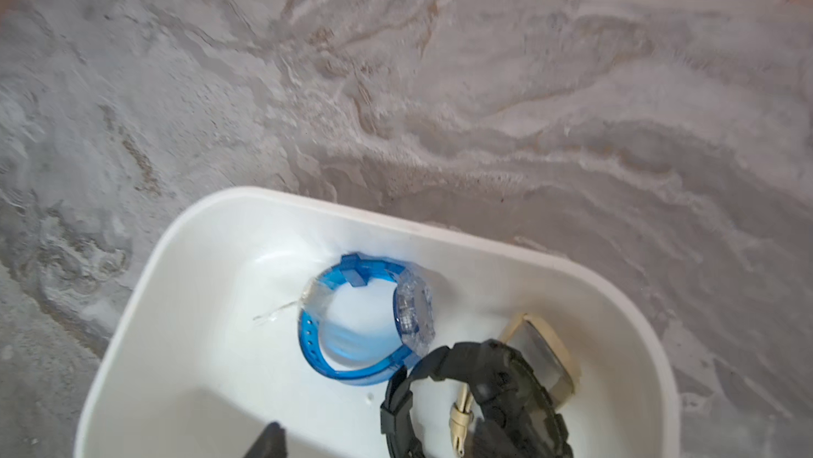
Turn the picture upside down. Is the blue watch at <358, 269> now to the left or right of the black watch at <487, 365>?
right
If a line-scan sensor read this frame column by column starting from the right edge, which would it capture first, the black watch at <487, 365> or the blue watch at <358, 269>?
the black watch
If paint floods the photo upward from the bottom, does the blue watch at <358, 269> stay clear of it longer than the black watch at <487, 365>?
yes
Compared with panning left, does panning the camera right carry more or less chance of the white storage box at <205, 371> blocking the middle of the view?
less
